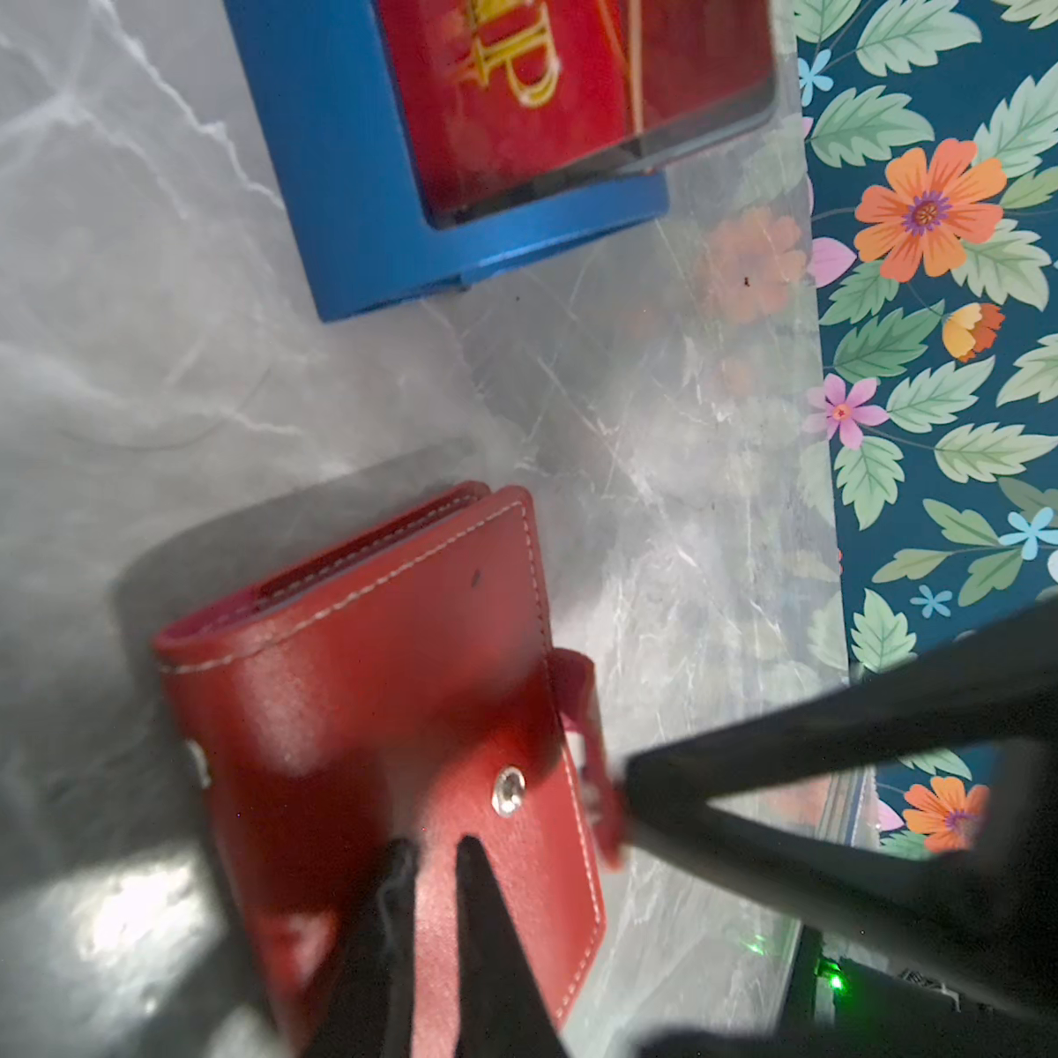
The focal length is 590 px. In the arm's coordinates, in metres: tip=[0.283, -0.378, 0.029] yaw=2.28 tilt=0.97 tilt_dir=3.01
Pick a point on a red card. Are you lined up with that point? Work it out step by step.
Red card: at (540, 83)
Spot straight below the gripper: (443, 863)
Error right in the picture ≈ -0.005 m (measured in the arm's xy plane; from this camera angle, the point appears right of the landing spot)
Error up in the picture ≈ 0.111 m
Picture right, in the arm's axes = (cos(yaw), sin(yaw)) = (cos(2.28), sin(2.28)) = (-0.651, 0.759)
Picture up, in the arm's axes = (-sin(yaw), cos(yaw)) = (-0.759, -0.651)
Move = error right * picture right + error up * picture up = -0.005 * (-0.651, 0.759) + 0.111 * (-0.759, -0.651) = (-0.081, -0.076) m
New position = tip + move = (0.283, -0.378) + (-0.081, -0.076) = (0.202, -0.454) m
Distance to move = sqrt((-0.081)^2 + (-0.076)^2) = 0.111 m
Lined up (within 0.02 m)? 0.111 >= 0.02, so no
